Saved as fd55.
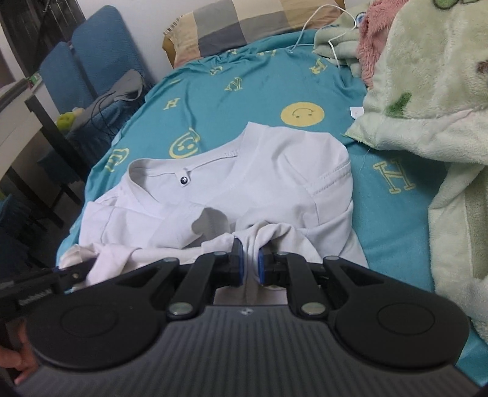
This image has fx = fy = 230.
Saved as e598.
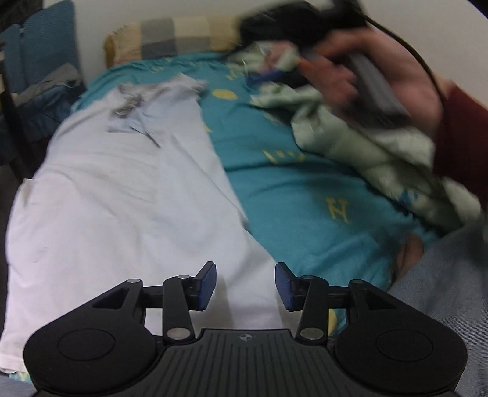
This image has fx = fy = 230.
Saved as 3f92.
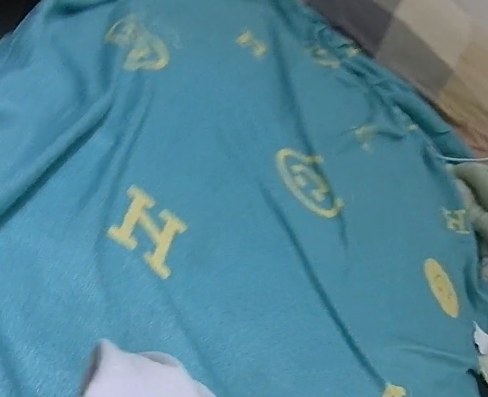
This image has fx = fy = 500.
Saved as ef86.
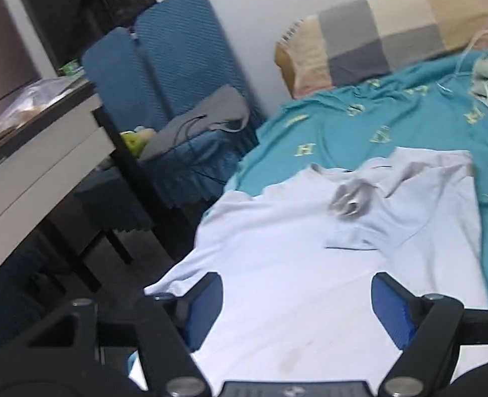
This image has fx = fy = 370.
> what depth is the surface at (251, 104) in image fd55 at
38.8 cm
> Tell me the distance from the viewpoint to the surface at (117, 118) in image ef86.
164.8 cm
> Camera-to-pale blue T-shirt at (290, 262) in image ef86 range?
50.5 cm
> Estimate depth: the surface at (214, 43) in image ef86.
140.5 cm
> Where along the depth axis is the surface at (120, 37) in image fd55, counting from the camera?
87.4 cm
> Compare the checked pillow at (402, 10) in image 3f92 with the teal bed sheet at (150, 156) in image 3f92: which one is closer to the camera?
the teal bed sheet
